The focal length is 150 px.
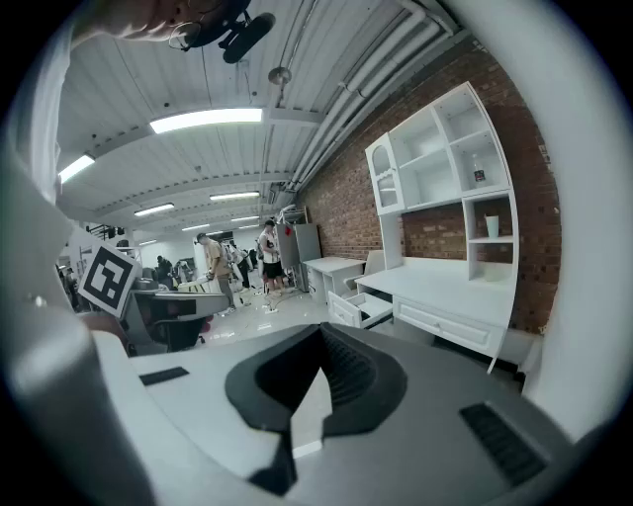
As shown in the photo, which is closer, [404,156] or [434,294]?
[434,294]

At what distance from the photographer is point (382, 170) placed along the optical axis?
111.4 cm

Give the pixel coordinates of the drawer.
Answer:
(356, 308)

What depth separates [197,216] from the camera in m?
3.89

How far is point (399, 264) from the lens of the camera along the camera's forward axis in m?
1.36

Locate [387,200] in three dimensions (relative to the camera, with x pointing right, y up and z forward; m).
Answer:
(0.556, 0.423, 1.135)

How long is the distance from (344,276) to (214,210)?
445.3 cm

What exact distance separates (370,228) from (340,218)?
700 millimetres

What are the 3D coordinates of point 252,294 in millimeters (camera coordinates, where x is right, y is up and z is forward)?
(-1694, -1079, 3580)

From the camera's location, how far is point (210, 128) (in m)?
1.46

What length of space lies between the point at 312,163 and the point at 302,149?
1.512 feet

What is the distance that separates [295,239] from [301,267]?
583mm

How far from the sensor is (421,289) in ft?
2.48

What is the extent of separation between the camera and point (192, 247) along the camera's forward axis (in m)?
3.84

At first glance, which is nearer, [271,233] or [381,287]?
[381,287]

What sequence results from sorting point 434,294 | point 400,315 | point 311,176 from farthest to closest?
point 311,176, point 400,315, point 434,294

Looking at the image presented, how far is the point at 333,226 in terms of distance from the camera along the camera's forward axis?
8.748 ft

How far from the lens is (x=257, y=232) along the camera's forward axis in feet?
14.67
